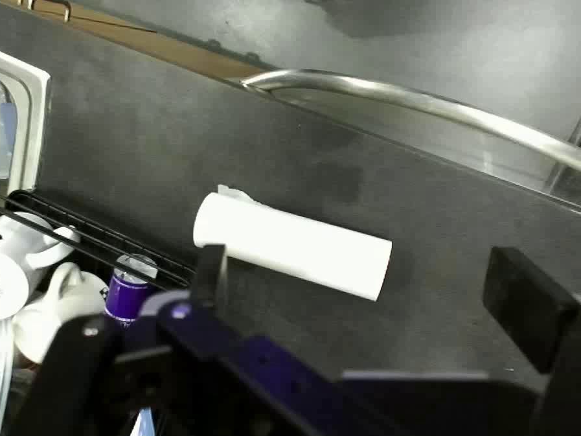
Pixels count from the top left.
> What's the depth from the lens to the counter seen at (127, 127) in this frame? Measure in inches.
About 22.7 inches.
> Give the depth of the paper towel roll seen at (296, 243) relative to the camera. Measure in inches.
The depth is 19.9 inches.
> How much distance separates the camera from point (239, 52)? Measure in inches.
About 54.8 inches.
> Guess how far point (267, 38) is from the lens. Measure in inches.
It's roughly 53.7 inches from the lens.
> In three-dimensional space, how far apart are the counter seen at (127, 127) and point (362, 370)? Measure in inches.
Roughly 16.4 inches in a straight line.
